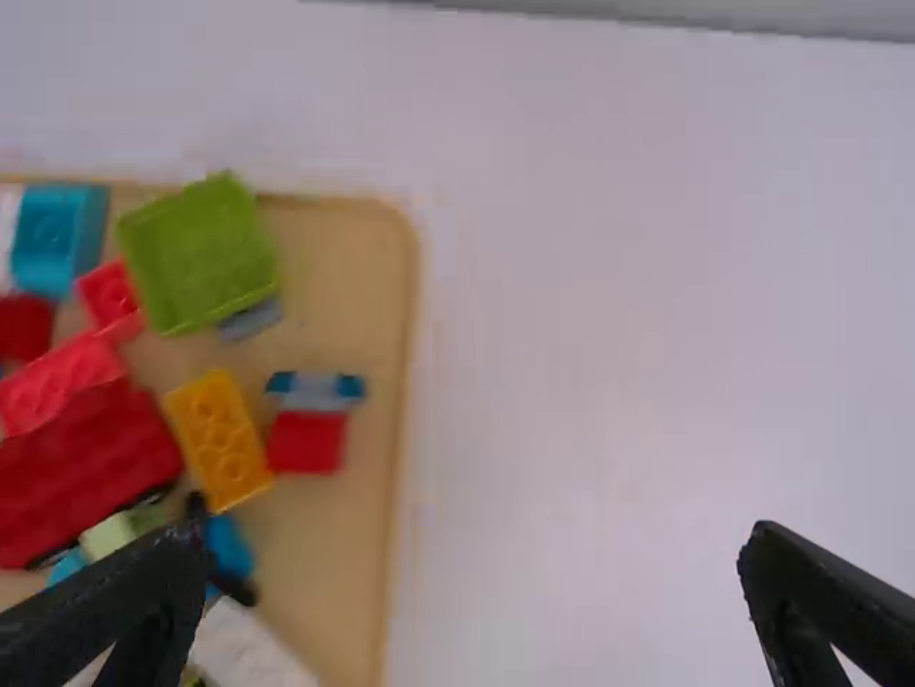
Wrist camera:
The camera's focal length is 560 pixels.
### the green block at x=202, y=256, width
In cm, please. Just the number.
6.5

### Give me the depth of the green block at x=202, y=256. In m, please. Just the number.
0.286

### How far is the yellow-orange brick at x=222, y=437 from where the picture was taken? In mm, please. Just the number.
272

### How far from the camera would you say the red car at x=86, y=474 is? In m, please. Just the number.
0.262

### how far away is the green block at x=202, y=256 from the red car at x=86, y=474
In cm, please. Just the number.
11.8

